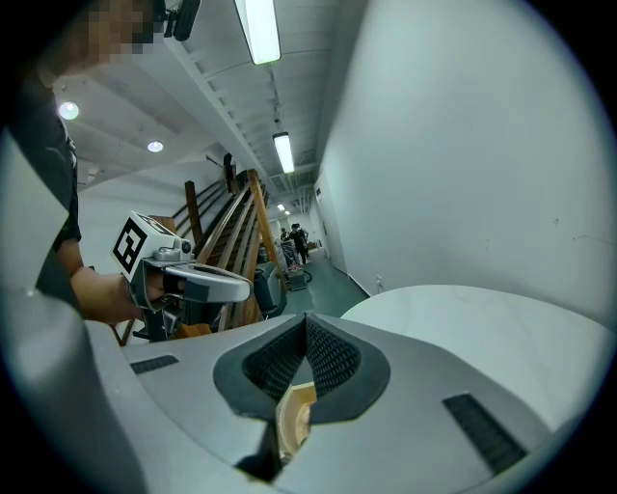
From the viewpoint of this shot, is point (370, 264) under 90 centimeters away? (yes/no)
no
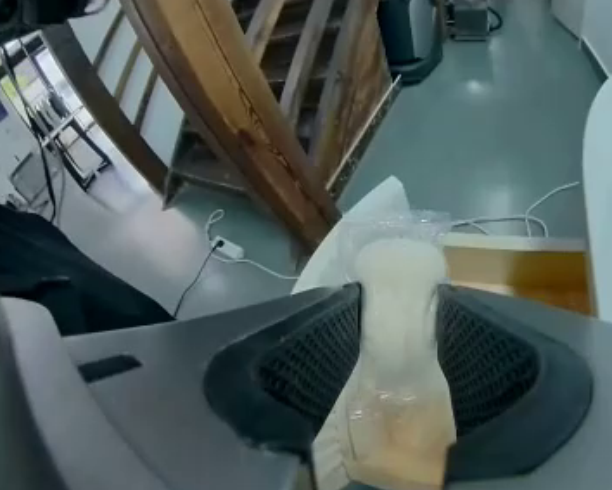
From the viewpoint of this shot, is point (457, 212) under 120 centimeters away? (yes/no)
yes
